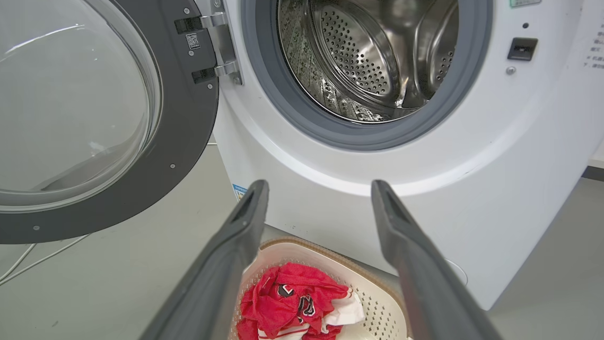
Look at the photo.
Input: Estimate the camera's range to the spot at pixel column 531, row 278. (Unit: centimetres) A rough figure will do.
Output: Depth: 54 centimetres.
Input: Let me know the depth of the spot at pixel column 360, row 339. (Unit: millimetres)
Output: Depth: 481 millimetres.
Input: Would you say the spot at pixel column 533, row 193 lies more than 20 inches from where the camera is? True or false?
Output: False
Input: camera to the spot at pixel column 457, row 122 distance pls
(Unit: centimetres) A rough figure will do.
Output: Roughly 33 centimetres.
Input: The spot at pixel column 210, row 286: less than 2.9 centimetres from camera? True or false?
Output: False
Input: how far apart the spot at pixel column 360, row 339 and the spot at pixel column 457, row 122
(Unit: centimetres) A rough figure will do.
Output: About 42 centimetres, straight-line.
